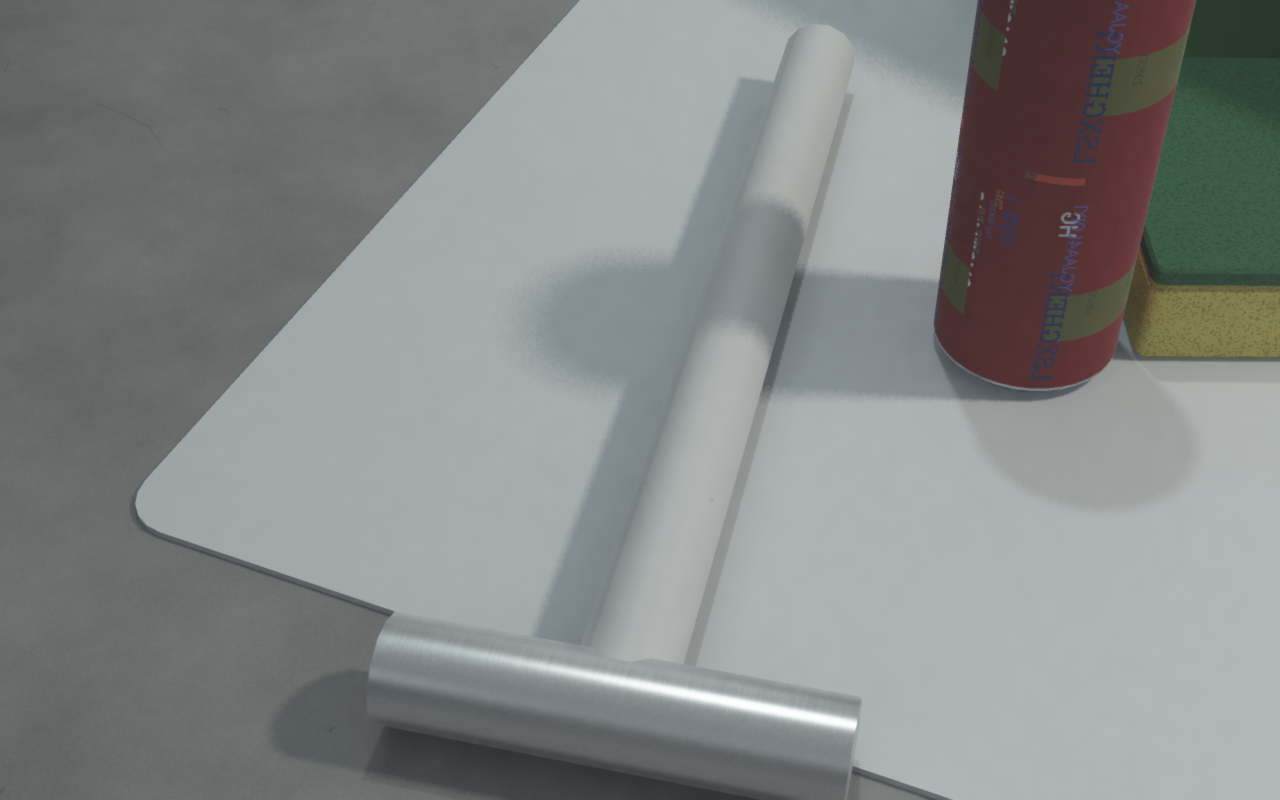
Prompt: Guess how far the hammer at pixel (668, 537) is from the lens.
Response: approx. 16.8 inches

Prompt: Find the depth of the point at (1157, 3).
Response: approx. 16.4 inches

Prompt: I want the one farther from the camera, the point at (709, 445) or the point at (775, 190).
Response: the point at (775, 190)

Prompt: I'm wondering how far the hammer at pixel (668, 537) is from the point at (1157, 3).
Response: approx. 6.8 inches

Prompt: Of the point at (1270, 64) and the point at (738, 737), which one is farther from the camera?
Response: the point at (1270, 64)

